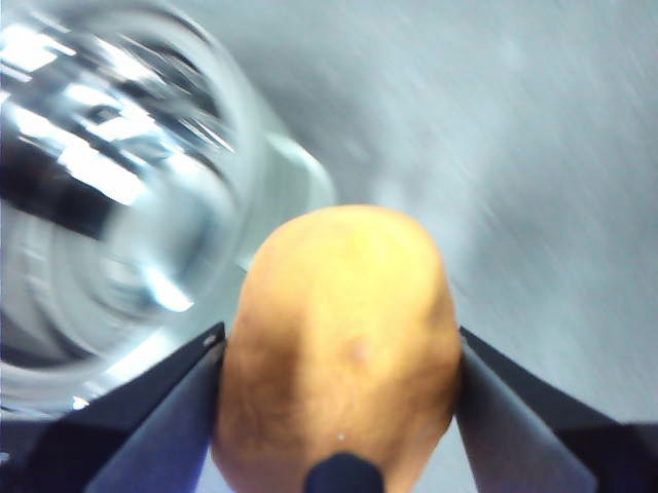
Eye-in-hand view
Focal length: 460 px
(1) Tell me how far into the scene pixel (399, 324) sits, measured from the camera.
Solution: The distance between the lens and pixel (399, 324) is 9.2cm.
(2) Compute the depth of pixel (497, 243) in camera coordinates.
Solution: Measured from the camera, pixel (497, 243) is 32.8cm away.
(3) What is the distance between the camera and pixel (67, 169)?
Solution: Relative to the camera, pixel (67, 169) sits at a depth of 33.0cm.
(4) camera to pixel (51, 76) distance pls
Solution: Along the camera's viewing axis, pixel (51, 76) is 29.9cm out.
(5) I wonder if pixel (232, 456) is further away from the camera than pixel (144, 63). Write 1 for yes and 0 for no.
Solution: 0
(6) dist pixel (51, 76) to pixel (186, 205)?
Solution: From pixel (51, 76) to pixel (186, 205) it is 11.6cm.
